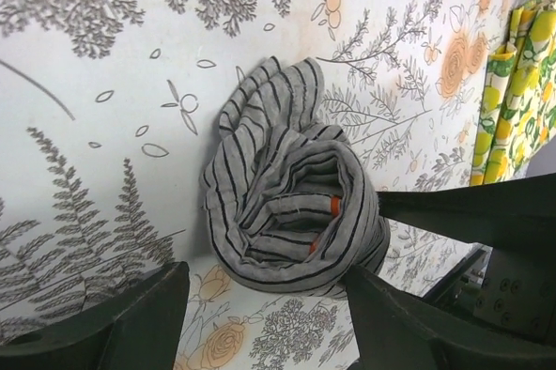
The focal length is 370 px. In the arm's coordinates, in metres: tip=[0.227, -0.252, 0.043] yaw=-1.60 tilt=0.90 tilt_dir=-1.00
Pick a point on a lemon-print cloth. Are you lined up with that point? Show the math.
Lemon-print cloth: pixel (531, 60)
Going straight down, the gripper lands at: (266, 272)
Error right in the image: about 0.313 m
Error up in the image: about 0.082 m
Image right, in the arm's axes = (cos(yaw), sin(yaw)) = (cos(-1.60), sin(-1.60)) = (-0.029, -1.000)
Image up, in the arm's axes = (-sin(yaw), cos(yaw)) = (1.000, -0.029)
Move = error right * image right + error up * image up = 0.313 * (-0.029, -1.000) + 0.082 * (1.000, -0.029) = (0.073, -0.315) m
Target = tip + move = (0.227, -0.252) + (0.073, -0.315) = (0.300, -0.567) m
Length of the move = sqrt(0.073^2 + (-0.315)^2) = 0.323 m
Lined up (within 0.02 m)? 0.323 >= 0.02, so no
